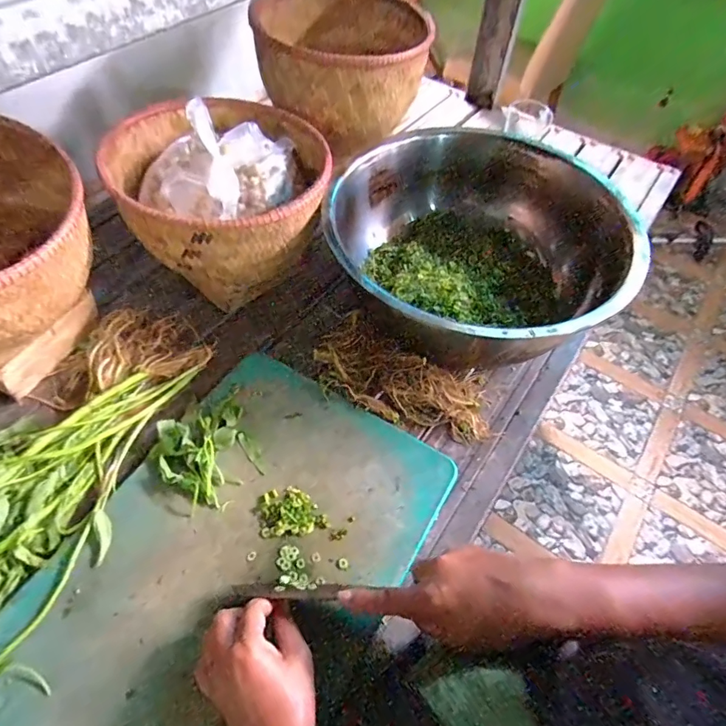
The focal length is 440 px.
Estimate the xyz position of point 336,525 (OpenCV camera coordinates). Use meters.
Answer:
(-0.027, 0.166, 0.449)

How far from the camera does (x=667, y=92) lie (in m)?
2.07

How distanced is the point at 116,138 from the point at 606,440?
167.1cm

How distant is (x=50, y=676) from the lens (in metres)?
0.37

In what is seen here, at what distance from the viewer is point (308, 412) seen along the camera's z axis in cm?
52.1

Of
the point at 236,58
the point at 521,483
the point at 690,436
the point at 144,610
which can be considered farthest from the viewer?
the point at 690,436

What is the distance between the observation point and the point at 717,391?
5.856 feet

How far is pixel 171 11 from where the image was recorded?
0.19 m

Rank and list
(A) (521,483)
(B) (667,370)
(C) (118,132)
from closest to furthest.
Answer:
(C) (118,132)
(A) (521,483)
(B) (667,370)

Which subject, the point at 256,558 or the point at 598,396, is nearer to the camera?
the point at 256,558

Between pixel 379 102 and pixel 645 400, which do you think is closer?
pixel 379 102

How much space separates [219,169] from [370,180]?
209 mm

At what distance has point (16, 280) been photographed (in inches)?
15.12

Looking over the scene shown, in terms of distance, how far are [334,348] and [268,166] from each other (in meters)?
0.25

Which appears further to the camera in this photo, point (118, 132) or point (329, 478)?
point (118, 132)

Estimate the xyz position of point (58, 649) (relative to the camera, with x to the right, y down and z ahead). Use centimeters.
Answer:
(-26.6, 25.0, 38.2)

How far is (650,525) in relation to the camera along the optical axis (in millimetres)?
1432

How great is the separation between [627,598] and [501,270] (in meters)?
0.43

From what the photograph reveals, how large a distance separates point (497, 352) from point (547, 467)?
1.09 meters

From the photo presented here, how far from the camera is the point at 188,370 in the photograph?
1.782 ft

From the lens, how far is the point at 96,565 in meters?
0.42

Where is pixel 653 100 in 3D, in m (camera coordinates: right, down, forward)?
(1.445, -1.309, 2.181)

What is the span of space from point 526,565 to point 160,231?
0.47 m
